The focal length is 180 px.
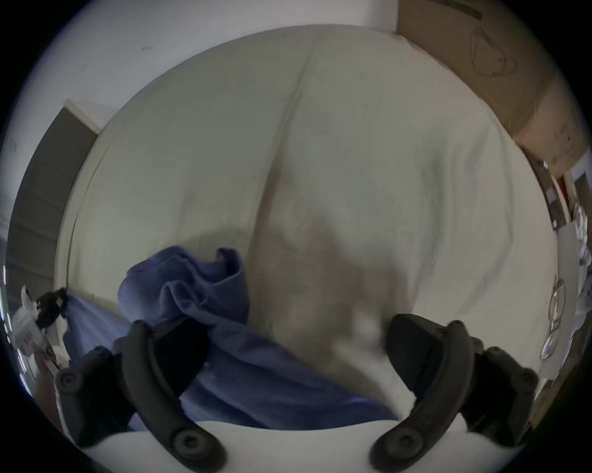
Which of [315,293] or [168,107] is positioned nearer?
[315,293]

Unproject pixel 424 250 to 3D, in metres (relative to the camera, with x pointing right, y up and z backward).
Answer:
(0.076, -0.008, -0.085)

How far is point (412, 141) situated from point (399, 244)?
8.6cm

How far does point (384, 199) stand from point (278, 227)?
0.07 metres

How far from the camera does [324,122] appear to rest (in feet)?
0.38

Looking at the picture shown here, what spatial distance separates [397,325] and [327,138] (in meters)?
0.12

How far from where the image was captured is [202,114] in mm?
144

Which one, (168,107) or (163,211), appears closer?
(163,211)

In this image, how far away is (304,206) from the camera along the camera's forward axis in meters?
0.10

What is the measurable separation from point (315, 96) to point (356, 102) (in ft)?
0.12

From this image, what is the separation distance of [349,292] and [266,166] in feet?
0.31

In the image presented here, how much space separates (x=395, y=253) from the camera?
0.09 metres

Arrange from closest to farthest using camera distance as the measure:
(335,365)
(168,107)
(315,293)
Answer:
1. (335,365)
2. (315,293)
3. (168,107)

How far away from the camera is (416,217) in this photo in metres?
0.09

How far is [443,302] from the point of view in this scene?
0.08 m

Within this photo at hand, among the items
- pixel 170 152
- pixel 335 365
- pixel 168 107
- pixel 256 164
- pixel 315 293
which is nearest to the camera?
pixel 335 365

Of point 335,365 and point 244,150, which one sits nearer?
point 335,365

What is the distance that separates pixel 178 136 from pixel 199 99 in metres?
0.07

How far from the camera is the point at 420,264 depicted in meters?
0.08

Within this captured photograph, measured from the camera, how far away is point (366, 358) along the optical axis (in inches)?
2.62

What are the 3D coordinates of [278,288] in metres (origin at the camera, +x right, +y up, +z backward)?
(-0.009, -0.028, -0.091)

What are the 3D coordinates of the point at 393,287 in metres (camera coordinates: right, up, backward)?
(0.053, -0.028, -0.083)

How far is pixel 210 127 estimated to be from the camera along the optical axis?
0.438 feet
